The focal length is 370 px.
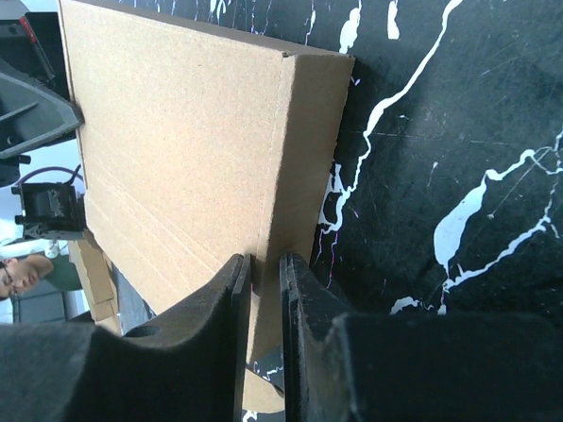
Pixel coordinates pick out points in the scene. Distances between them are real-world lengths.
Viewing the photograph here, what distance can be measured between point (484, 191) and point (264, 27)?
0.423 feet

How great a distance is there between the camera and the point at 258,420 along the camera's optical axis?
0.797 feet

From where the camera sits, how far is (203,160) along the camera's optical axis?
157mm

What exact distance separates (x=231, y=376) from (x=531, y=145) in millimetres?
91

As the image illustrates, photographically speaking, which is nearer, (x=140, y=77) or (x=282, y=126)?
(x=282, y=126)

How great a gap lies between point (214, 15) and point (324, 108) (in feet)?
0.445

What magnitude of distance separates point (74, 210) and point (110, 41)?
454 millimetres

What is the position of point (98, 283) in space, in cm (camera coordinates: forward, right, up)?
(101.2, -49.9, -19.9)

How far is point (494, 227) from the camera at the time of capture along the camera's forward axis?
0.092 meters

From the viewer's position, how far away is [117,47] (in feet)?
0.633

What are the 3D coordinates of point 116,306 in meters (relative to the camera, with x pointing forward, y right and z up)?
(1.051, -0.468, -0.271)

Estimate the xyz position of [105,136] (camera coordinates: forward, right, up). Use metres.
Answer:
(0.237, -0.112, 0.047)

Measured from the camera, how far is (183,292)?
0.198 metres

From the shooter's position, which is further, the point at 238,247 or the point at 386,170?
the point at 238,247

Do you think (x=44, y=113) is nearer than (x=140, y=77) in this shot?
No

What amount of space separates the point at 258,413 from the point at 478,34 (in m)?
0.241

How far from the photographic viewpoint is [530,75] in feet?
0.266

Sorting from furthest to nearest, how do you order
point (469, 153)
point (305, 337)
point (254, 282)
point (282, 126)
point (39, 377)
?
point (254, 282) > point (282, 126) > point (469, 153) > point (305, 337) > point (39, 377)

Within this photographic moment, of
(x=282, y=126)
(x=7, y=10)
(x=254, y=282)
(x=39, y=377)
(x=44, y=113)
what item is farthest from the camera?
(x=7, y=10)

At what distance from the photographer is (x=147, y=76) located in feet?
0.578

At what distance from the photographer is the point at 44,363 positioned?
31 mm

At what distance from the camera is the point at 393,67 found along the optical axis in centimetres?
11.3

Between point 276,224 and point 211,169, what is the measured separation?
0.040m
